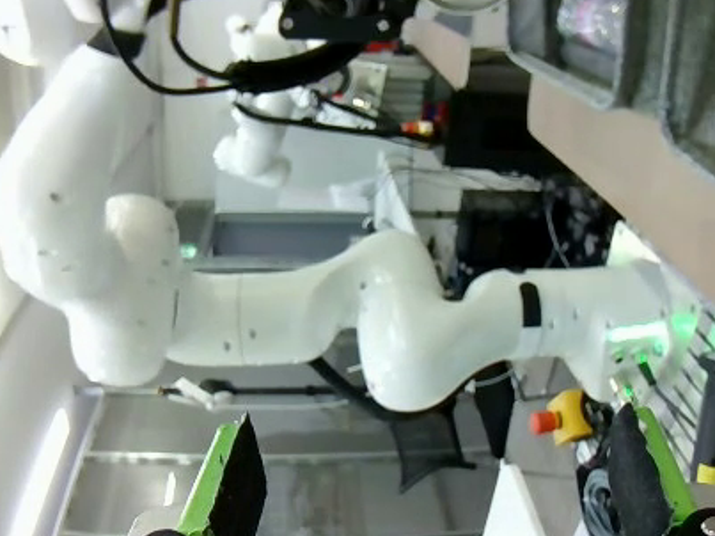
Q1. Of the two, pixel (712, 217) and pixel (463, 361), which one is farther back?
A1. Pixel (463, 361).

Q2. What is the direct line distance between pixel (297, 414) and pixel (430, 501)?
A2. Approx. 3.1 ft.

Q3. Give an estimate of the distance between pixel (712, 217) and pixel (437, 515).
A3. Approx. 9.9 ft.

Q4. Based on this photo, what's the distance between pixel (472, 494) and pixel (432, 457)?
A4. Approx. 2.5 ft.

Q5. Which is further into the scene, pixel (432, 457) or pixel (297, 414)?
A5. Pixel (297, 414).

